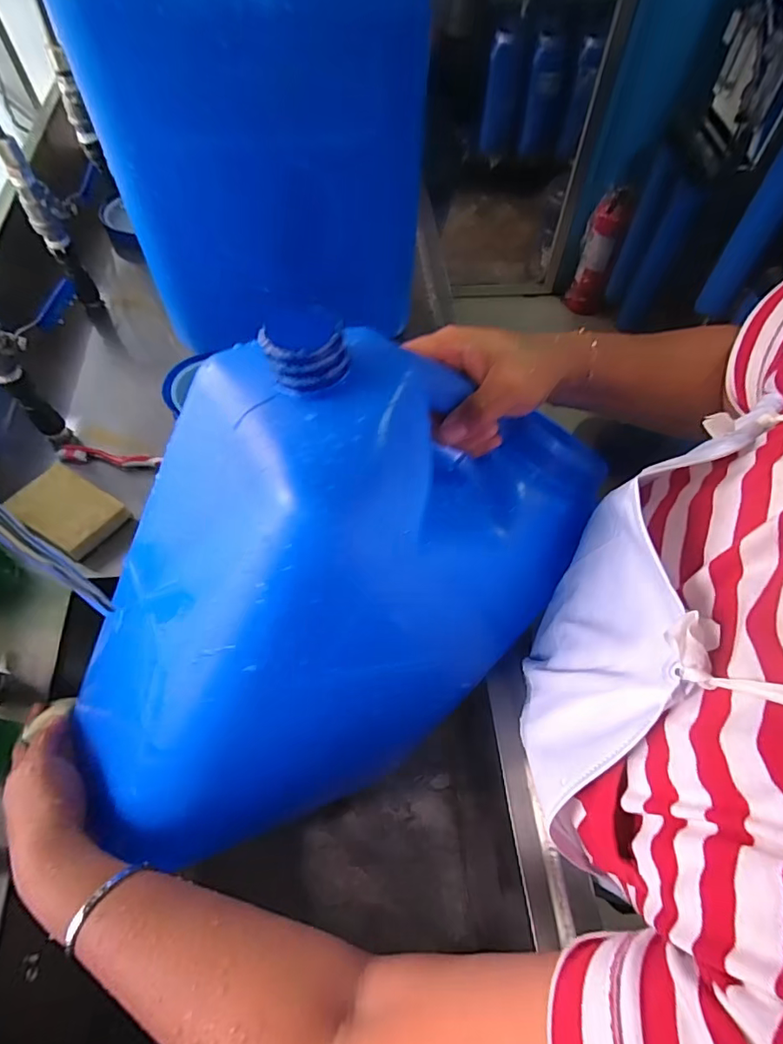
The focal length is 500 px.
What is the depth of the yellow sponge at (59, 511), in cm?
55.3
